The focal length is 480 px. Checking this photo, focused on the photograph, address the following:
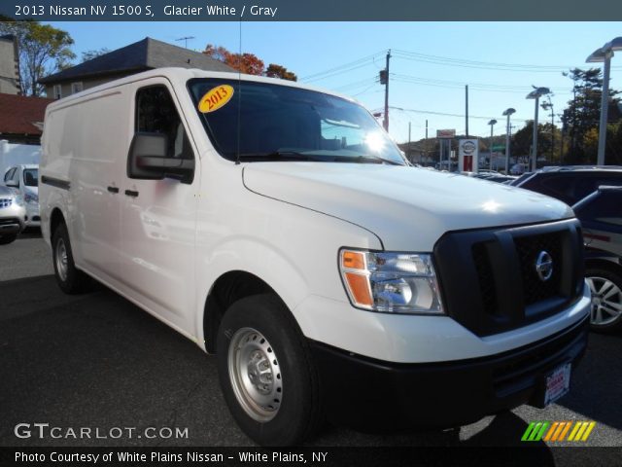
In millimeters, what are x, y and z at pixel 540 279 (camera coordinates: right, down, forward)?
(1105, 222, 2297)

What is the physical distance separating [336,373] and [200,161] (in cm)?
154

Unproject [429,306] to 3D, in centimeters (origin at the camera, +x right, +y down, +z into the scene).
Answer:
(49, 30, 196)

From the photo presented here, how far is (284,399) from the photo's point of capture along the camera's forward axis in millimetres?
2275

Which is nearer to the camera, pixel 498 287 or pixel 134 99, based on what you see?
pixel 498 287

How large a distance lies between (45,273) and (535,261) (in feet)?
21.6

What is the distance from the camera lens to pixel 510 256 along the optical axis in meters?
2.11

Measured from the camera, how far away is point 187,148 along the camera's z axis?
3045mm

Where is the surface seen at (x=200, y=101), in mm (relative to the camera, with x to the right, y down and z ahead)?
(-710, -848, 3078)

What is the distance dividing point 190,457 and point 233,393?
383 millimetres

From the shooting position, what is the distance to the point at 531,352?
2139 mm

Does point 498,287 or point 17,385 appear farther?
point 17,385

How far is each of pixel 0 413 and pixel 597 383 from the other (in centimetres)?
403

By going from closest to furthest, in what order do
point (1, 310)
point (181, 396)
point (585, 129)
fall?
point (181, 396) → point (1, 310) → point (585, 129)

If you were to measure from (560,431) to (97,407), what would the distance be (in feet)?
9.23

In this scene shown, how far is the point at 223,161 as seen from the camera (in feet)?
9.12

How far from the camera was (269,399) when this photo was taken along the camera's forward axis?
2.46 metres

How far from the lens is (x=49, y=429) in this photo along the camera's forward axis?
8.97 ft

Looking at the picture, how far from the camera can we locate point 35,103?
32531 millimetres

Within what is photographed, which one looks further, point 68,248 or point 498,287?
point 68,248

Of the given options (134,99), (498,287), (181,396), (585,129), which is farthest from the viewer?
(585,129)

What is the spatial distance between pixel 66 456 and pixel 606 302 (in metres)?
4.61

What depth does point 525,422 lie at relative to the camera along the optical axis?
2914 mm
